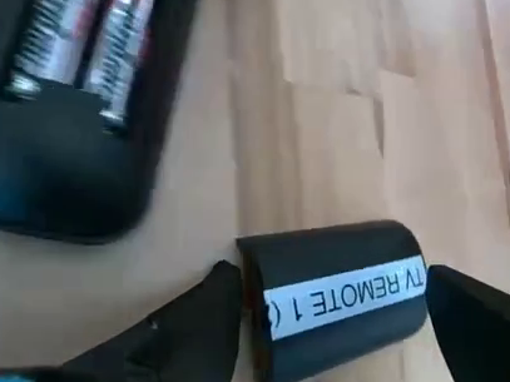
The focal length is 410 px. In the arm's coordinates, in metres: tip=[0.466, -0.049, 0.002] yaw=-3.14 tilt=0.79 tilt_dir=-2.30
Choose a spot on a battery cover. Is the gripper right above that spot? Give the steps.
Battery cover: at (333, 301)
Spot straight below the gripper: (339, 284)
Offset right in the picture: about -0.006 m
Offset up in the picture: about -0.005 m
Picture right, in the arm's axes = (cos(yaw), sin(yaw)) = (cos(-3.14), sin(-3.14)) = (-1.000, -0.002)
Picture up, in the arm's axes = (-sin(yaw), cos(yaw)) = (0.002, -1.000)
Move = offset right * picture right + offset up * picture up = -0.006 * (-1.000, -0.002) + (-0.005) * (0.002, -1.000) = (0.006, 0.005) m
New position = tip + move = (0.466, -0.049) + (0.006, 0.005) = (0.472, -0.044) m
Distance to move = sqrt(0.006^2 + 0.005^2) = 0.008 m
Lined up (within 0.02 m)? 0.008 < 0.02, so yes
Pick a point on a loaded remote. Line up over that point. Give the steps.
Loaded remote: at (60, 108)
Spot straight below the gripper: (339, 284)
Offset right in the picture: about -0.069 m
Offset up in the picture: about 0.031 m
Picture right, in the arm's axes = (cos(yaw), sin(yaw)) = (cos(-3.14), sin(-3.14)) = (-1.000, -0.002)
Picture up, in the arm's axes = (-sin(yaw), cos(yaw)) = (0.002, -1.000)
Move = offset right * picture right + offset up * picture up = -0.069 * (-1.000, -0.002) + 0.031 * (0.002, -1.000) = (0.069, -0.031) m
New position = tip + move = (0.466, -0.049) + (0.069, -0.031) = (0.535, -0.080) m
Distance to move = sqrt(0.069^2 + (-0.031)^2) = 0.076 m
Already lined up (within 0.02 m)? 0.076 >= 0.02, so no
